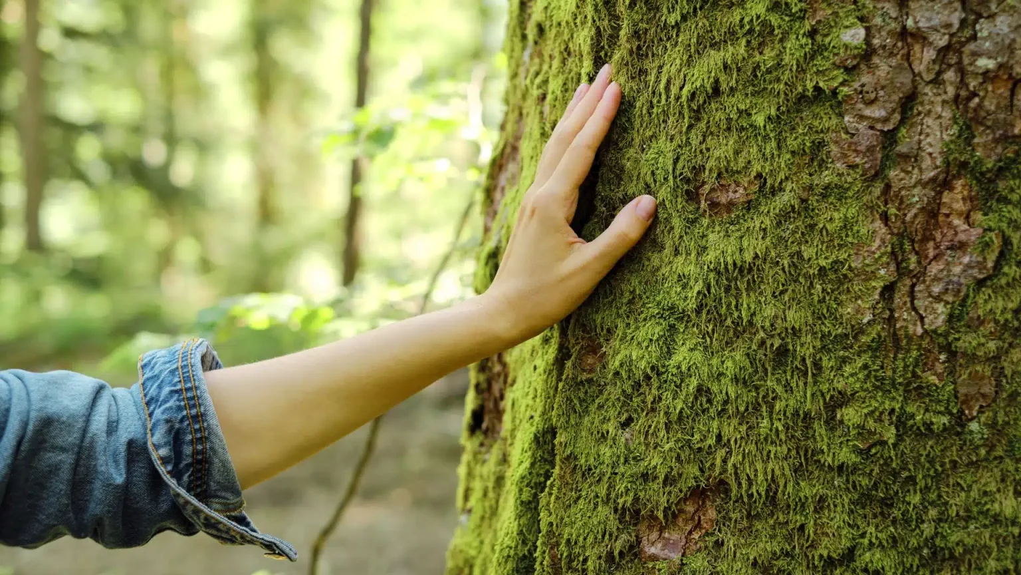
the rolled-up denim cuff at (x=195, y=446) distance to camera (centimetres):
43
